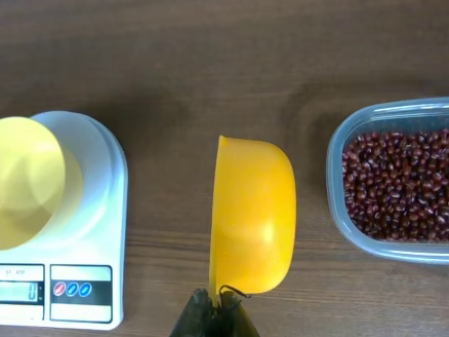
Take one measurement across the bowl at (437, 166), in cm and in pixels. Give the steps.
Physical size: about 12.1 cm
Edge pixels: (437, 99), (437, 263)
Size in the image = 263 - 99 = 164 px
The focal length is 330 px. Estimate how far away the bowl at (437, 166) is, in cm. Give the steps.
Distance = focal length * physical size / size in the image = 330 * 12.1 / 164 = 24.3 cm
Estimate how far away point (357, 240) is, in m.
0.241
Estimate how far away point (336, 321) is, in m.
0.299
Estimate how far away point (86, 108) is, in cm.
39.0
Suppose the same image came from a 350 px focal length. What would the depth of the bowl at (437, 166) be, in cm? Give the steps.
Distance = focal length * physical size / size in the image = 350 * 12.1 / 164 = 25.8 cm
